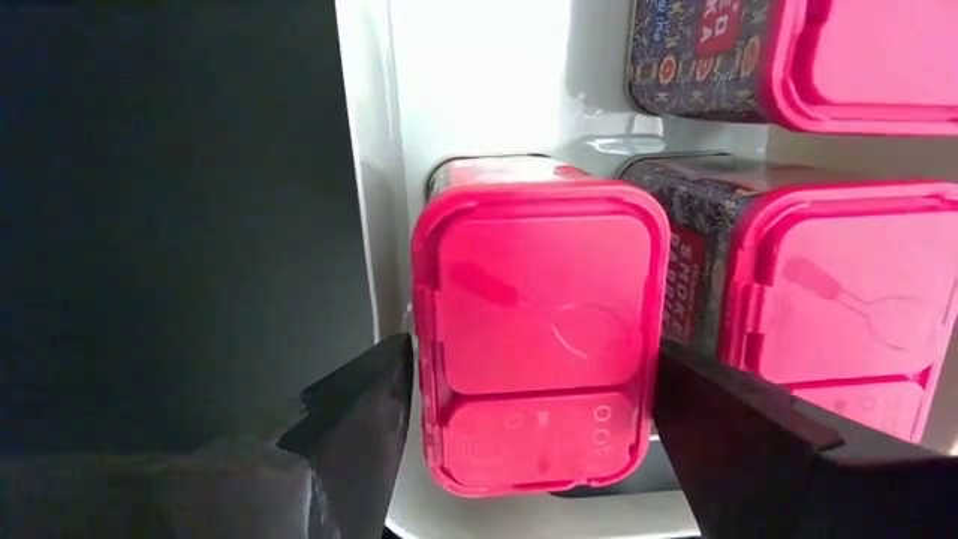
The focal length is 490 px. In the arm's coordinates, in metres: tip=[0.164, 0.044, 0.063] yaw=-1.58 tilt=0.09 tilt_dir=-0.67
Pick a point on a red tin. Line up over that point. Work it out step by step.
Red tin: at (539, 337)
Spot straight below the gripper: (532, 357)
Gap right in the picture ≈ -0.002 m
Gap up in the picture ≈ 0.013 m
Picture right, in the arm's axes = (cos(yaw), sin(yaw)) = (cos(-1.58), sin(-1.58)) = (-0.009, -1.000)
Picture up, in the arm's axes = (-sin(yaw), cos(yaw)) = (1.000, -0.009)
Move = gap right · picture right + gap up · picture up = -0.002 · (-0.009, -1.000) + 0.013 · (1.000, -0.009) = (0.013, 0.002) m
Target = tip + move = (0.164, 0.044) + (0.013, 0.002) = (0.177, 0.046) m
Length of the move = √(0.013² + 0.002²) = 0.013 m
Lined up already (within 0.02 m)? 0.013 < 0.02, so yes
